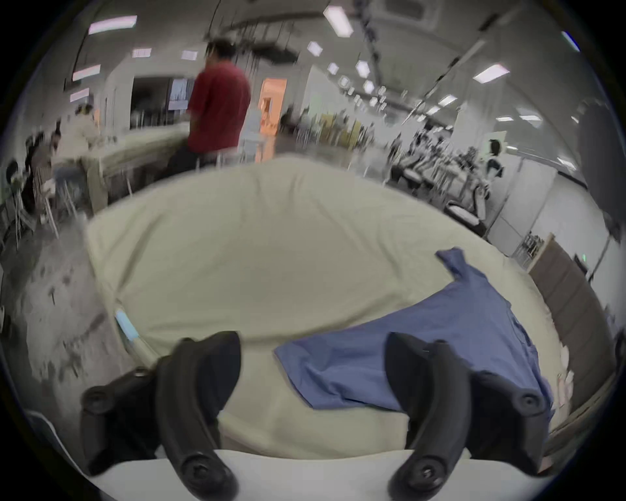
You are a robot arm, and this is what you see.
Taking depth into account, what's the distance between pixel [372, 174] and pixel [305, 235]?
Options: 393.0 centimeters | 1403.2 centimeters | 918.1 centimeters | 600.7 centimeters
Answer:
393.0 centimeters
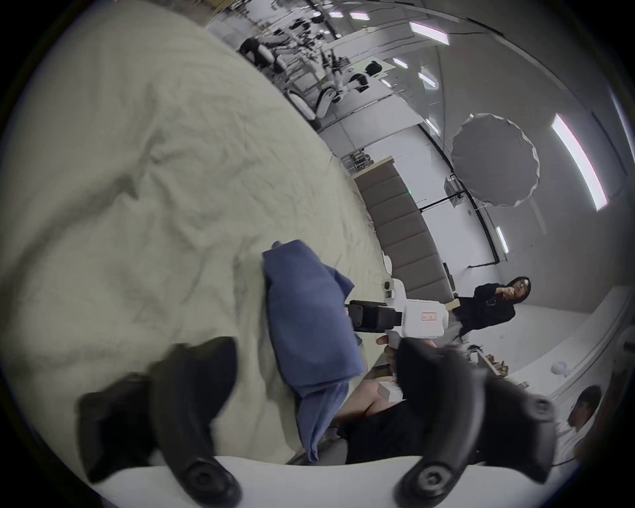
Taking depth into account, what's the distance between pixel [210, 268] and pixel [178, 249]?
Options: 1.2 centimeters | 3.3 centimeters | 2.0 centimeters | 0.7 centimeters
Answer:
3.3 centimeters
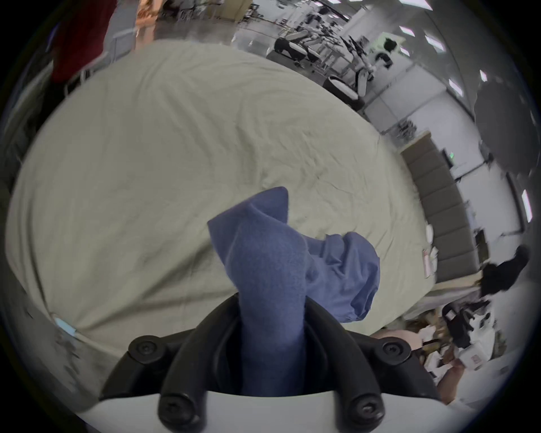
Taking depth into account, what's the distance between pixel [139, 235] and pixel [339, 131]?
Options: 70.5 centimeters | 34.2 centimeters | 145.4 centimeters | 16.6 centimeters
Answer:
70.5 centimeters
